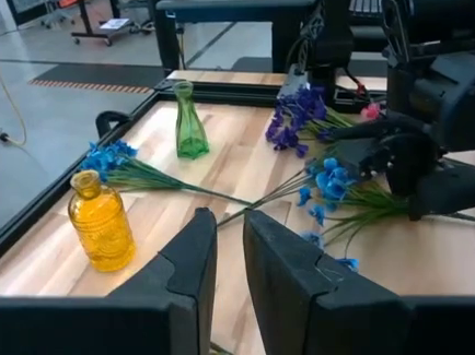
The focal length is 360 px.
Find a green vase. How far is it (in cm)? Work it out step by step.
Position in the image: (190, 137)
Endpoints: (183, 81), (194, 159)
Span in the image = sqrt((194 - 183)^2 + (159 - 81)^2) = 79 px
Actual span: about 13.8 cm
Distance = focal length * actual span / span in the image = 360 * 13.8 / 79 = 62.9 cm
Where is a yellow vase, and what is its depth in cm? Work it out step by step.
Position in the image: (96, 206)
Endpoints: (77, 231), (123, 209)
Span in the image = sqrt((123 - 77)^2 + (231 - 209)^2) = 51 px
Actual span: about 5.9 cm
Distance = focal length * actual span / span in the image = 360 * 5.9 / 51 = 41.6 cm
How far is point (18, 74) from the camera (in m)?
3.74
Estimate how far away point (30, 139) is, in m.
2.59
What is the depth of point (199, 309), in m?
0.06
